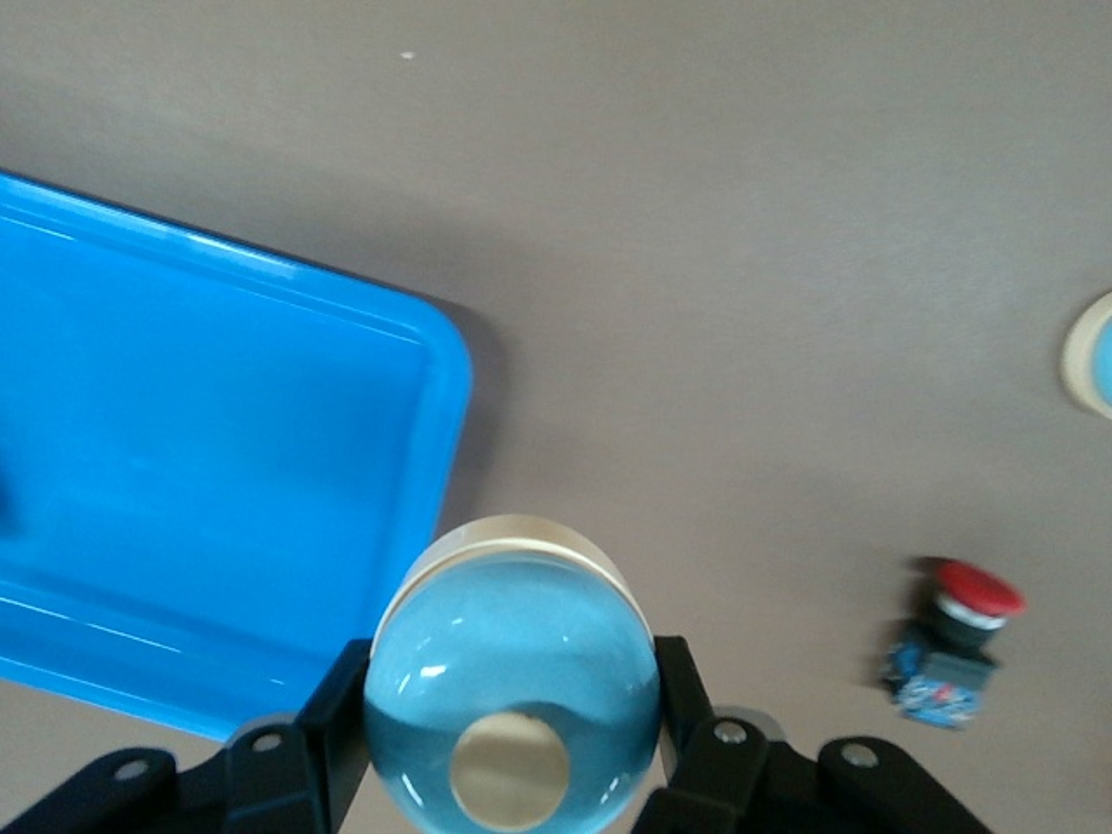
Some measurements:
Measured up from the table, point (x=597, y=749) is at 22.8cm.
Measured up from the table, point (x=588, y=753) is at 22.9cm.
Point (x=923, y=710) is 2.8cm above the table.
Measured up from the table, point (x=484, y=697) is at 22.9cm.
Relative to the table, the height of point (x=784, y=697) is 0.0cm.
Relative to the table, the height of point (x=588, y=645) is 22.2cm.
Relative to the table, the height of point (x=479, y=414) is 0.0cm.
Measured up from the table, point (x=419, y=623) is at 22.0cm.
